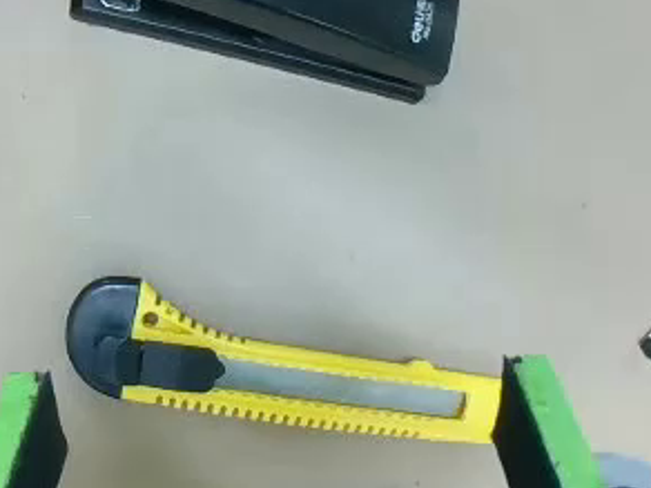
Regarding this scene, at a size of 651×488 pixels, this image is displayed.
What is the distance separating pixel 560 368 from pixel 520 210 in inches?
2.30

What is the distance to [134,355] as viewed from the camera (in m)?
0.23

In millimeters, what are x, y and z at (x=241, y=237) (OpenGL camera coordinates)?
(-26, 2, -255)

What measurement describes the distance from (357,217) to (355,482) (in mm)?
88

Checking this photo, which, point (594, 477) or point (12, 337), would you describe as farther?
point (12, 337)

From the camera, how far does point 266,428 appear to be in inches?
10.01

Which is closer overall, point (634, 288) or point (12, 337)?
point (12, 337)

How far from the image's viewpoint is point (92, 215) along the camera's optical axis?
0.802ft

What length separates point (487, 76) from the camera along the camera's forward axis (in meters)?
0.28

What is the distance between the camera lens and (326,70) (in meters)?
0.25

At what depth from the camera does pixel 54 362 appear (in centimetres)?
24.0

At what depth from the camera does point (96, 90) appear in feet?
0.81

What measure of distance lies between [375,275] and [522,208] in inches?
2.32

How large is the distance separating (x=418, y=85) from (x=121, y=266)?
0.11m

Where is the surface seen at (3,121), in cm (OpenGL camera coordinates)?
(-10.2, 3.8, -23.9)

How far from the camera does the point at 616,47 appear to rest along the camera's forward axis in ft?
0.95

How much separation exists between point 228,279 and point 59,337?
2.23 inches

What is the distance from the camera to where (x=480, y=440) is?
0.27 meters

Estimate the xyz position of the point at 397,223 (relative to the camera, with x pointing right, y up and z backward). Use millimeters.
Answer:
(24, 6, -267)

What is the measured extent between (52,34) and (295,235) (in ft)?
0.34

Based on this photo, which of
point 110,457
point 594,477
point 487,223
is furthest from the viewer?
point 487,223

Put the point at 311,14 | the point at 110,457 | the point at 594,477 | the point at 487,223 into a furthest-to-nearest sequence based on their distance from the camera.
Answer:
1. the point at 487,223
2. the point at 110,457
3. the point at 311,14
4. the point at 594,477

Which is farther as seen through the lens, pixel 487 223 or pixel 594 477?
pixel 487 223
